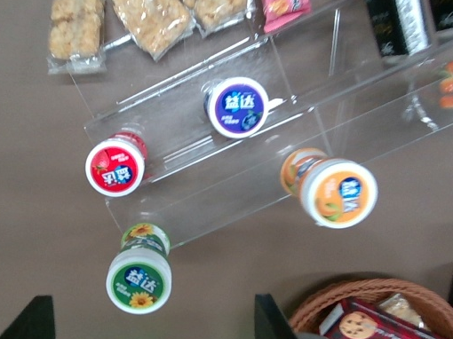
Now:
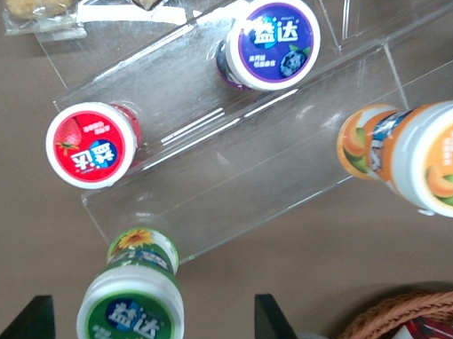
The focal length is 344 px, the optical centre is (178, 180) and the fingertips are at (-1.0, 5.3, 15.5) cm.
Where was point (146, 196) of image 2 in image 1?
[148, 200]
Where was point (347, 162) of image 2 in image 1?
[286, 186]
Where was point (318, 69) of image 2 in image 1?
[270, 122]
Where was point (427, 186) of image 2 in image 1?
[317, 210]
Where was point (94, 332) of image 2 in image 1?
[116, 286]
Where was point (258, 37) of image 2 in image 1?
[228, 104]
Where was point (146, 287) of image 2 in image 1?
[149, 261]
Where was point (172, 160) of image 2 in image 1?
[169, 177]
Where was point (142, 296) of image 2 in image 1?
[146, 266]
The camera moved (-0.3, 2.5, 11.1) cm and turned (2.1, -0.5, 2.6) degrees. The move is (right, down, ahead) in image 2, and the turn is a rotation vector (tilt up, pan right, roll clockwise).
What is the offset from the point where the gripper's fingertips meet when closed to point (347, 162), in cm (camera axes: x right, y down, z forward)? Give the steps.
Same point in image 1: (286, 186)
Lens distortion: small
With the camera's turn undone = (286, 186) rotated by (-2.1, 0.5, -2.6) degrees = (290, 194)
Shift in x = 290 − 347 = -57 px
Pixels from centre = 290 − 178 = 112 px
Depth = (focal length × move right − pixels from centre × move ahead) ÷ shift = (344 × (-0.3) − 112 × 11.1) ÷ (-57) = (-103.2 − 1243.2) ÷ (-57) = -1346.4 ÷ (-57) = 23.6 cm
Right of the camera = (x − centre x) × depth ÷ focal length = (347 − 178) × 23.6 ÷ 344 = 11.6 cm
Down from the camera = (y − centre y) × depth ÷ focal length = (162 − 180) × 23.6 ÷ 344 = -1.2 cm
Offset = (right, down, depth) − fingertips = (11.6, -1.2, 23.6) − (-1.0, 5.3, 15.5) = (12.6, -6.5, 8.1) cm
Between the fingers? no
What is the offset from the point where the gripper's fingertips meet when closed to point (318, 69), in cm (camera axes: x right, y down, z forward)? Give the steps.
Same point in image 1: (270, 122)
Lens distortion: small
With the camera's turn undone = (270, 122) rotated by (-2.1, 0.5, -2.6) degrees = (270, 131)
Shift in y = 131 − 69 = 62 px
Pixels from centre = 131 − 180 = -49 px
Depth = (focal length × move down − pixels from centre × move ahead) ÷ shift = (344 × 2.5 − (-49) × 11.1) ÷ 62 = (860 − (-543.9)) ÷ 62 = 1403.9 ÷ 62 = 22.6 cm
Right of the camera = (x − centre x) × depth ÷ focal length = (318 − 178) × 22.6 ÷ 344 = 9.2 cm
Down from the camera = (y − centre y) × depth ÷ focal length = (69 − 180) × 22.6 ÷ 344 = -7.3 cm
Offset = (right, down, depth) − fingertips = (9.2, -7.3, 22.6) − (-1.0, 5.3, 15.5) = (10.2, -12.6, 7.1) cm
Between the fingers? no
